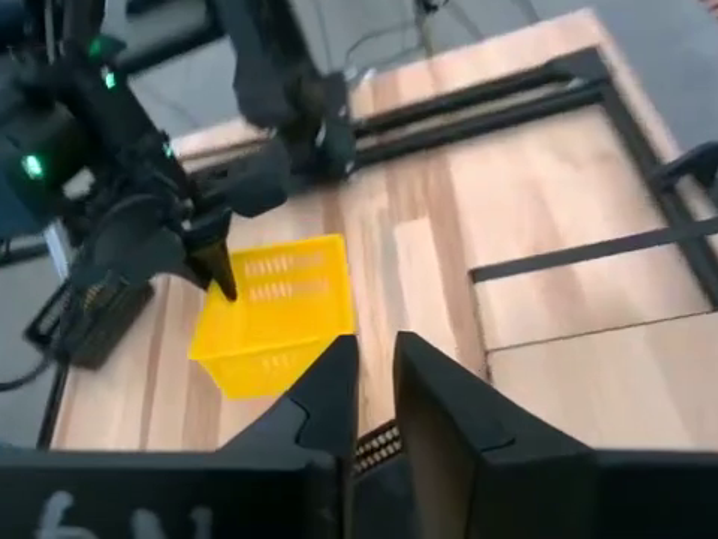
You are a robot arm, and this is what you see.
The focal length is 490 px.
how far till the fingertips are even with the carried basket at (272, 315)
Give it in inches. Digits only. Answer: 12.3
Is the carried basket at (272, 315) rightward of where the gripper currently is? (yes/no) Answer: No.
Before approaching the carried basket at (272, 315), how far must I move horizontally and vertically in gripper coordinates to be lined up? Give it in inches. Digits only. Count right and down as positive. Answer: (-2.5, 5.6)
